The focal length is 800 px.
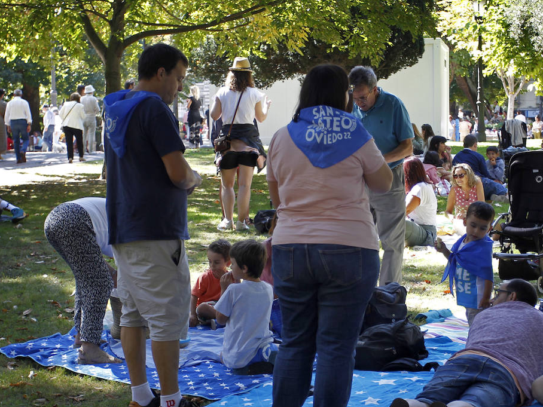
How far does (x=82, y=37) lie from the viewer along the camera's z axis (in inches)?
736

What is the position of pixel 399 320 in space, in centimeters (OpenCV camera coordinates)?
(97, 89, 602)

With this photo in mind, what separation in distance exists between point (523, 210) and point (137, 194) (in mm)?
4961

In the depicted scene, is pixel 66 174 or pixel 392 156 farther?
pixel 66 174

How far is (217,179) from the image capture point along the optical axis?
17.6m

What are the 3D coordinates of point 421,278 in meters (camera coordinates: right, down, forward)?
(1.58, 0.79, 8.37)

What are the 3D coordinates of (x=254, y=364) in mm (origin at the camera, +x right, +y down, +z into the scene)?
(-116, 1107, 5470)

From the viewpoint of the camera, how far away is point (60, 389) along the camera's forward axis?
518 cm

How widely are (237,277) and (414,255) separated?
172 inches

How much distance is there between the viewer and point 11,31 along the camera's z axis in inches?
571

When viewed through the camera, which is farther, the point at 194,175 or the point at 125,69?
the point at 125,69

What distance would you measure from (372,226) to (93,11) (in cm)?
1140

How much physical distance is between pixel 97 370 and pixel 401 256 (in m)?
2.78

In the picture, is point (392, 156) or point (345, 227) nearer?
point (345, 227)

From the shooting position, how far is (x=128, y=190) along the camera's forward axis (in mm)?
4297

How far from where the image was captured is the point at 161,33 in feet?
49.9

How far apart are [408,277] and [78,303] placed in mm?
3869

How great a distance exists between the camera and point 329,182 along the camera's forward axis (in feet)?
12.2

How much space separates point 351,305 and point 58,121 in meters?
28.9

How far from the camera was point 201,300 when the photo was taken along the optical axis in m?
6.80

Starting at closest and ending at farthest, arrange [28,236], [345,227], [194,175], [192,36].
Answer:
1. [345,227]
2. [194,175]
3. [28,236]
4. [192,36]

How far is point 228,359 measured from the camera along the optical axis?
554 centimetres

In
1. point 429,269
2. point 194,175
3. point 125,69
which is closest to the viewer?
point 194,175
